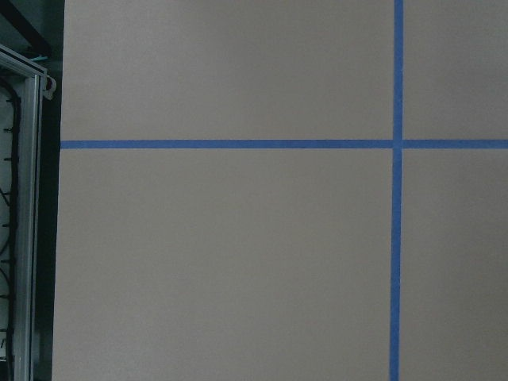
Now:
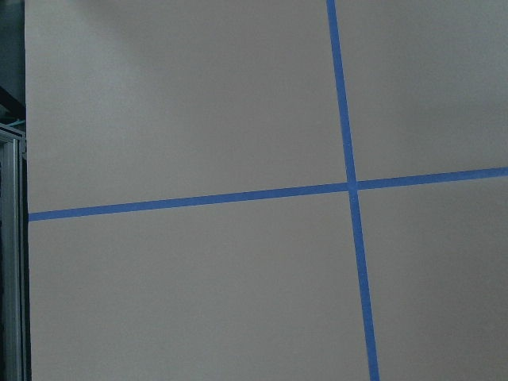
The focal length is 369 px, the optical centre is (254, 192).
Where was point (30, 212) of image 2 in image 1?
[62, 139]
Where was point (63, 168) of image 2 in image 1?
[99, 97]
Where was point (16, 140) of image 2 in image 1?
[37, 76]
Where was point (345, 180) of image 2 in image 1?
[391, 137]
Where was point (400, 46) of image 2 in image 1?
out of view
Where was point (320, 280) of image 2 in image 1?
[352, 236]
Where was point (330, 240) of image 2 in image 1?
[367, 197]
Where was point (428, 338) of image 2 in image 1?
[454, 304]
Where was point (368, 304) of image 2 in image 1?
[398, 264]
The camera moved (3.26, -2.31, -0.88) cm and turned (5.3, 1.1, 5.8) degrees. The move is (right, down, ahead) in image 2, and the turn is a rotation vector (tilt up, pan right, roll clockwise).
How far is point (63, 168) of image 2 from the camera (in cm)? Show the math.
Same point in image 1: (99, 97)
Lens distortion: small
Corrected for the turn = (99, 97) rotated by (-5.3, -1.1, -5.8) degrees = (86, 148)
Disparity in x = 86 - 63 = 23 px
Pixels from centre = 86 - 254 = -168 px
Depth = (focal length · move right - pixels from centre · move ahead) / disparity = (369 · 3.26 - (-168) · (-0.88)) / 23 = (1202.94 - 147.84) / 23 = 1055.1 / 23 = 45.9 cm
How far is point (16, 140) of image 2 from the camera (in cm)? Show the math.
Same point in image 1: (37, 76)
Lens distortion: small
Corrected for the turn = (37, 76) rotated by (-5.3, -1.1, -5.8) degrees = (23, 134)
Disparity in x = 23 - 16 = 7 px, too small to triangulate
Depth ≈ 134.3 cm
